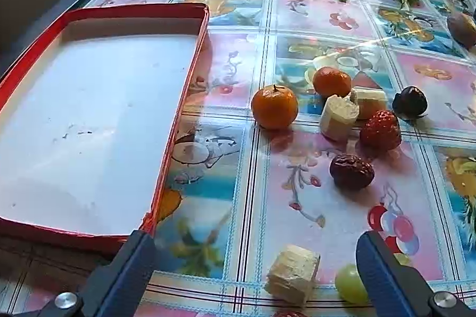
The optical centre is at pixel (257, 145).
Operator: Please provide the camera-relative position of the tangerine as an (x, y, z) triple in cm, using the convention x right, y down, z forward.
Robot: [1.4, -3.0, 23.8]
Operator: Output the position of the green grape relative to the camera: x, y, z in cm, axes x right, y down, z forward.
Robot: [5.1, 7.2, 15.7]
Operator: Determine the 3D coordinates of the banana chunk in the camera frame, defined as x right, y down, z forward, and express them in cm.
Robot: [1.9, 6.2, 15.0]
